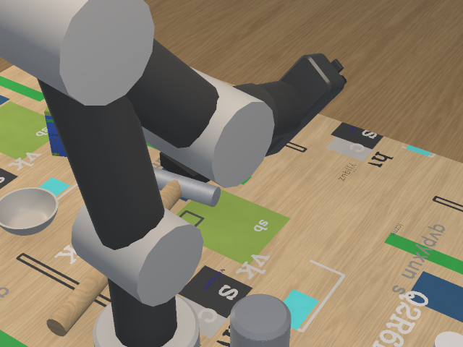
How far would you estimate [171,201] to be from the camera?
95.1cm

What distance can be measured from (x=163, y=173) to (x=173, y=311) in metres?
0.28

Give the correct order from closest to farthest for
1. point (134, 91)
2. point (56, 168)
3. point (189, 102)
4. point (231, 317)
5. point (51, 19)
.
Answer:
point (51, 19), point (134, 91), point (189, 102), point (231, 317), point (56, 168)

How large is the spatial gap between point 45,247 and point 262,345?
374 millimetres

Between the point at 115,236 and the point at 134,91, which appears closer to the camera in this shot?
the point at 134,91

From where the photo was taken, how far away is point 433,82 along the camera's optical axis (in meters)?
2.56

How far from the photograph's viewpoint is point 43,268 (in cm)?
88.3

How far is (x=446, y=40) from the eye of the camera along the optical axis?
2796 millimetres

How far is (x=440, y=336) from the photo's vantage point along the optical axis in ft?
2.11

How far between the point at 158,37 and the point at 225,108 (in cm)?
224.0

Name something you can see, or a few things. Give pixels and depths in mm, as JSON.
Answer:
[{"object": "bowl", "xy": [27, 210], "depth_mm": 956}]

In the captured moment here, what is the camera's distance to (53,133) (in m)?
1.03

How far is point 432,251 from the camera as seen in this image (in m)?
0.91

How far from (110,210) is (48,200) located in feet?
1.17

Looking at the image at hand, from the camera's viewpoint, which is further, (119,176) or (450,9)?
(450,9)

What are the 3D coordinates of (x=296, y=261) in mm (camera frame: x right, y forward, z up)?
(77, 893, -104)

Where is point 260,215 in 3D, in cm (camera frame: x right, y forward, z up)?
(3.6, 95.7, -5.4)

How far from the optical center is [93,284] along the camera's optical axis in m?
0.83
